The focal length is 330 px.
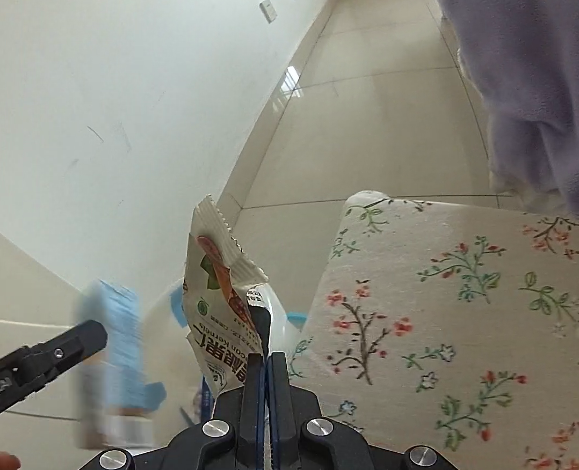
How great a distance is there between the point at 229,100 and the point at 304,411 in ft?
2.727

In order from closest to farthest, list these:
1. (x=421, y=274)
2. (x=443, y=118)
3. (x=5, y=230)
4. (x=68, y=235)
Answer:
(x=421, y=274)
(x=5, y=230)
(x=68, y=235)
(x=443, y=118)

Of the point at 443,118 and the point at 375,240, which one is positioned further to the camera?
the point at 443,118

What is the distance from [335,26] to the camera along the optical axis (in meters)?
1.495

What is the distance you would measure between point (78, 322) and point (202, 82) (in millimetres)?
604

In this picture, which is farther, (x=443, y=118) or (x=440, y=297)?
(x=443, y=118)

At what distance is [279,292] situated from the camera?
2.023 ft

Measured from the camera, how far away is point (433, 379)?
0.146 meters

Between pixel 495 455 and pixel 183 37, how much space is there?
33.56 inches

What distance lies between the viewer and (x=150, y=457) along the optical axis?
0.063m

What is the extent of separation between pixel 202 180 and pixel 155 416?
1.739ft

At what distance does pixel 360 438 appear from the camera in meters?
0.069

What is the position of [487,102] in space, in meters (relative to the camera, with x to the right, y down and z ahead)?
(0.160, -0.112, 0.217)

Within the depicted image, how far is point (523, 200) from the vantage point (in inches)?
10.28

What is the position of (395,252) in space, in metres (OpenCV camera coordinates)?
(0.066, 0.010, 0.200)

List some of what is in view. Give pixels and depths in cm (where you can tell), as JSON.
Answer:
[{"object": "lilac blanket", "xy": [576, 63]}, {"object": "white nut snack packet", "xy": [218, 299], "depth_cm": 12.6}]

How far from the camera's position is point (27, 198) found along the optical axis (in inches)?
13.98

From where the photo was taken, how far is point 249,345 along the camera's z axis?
0.393ft
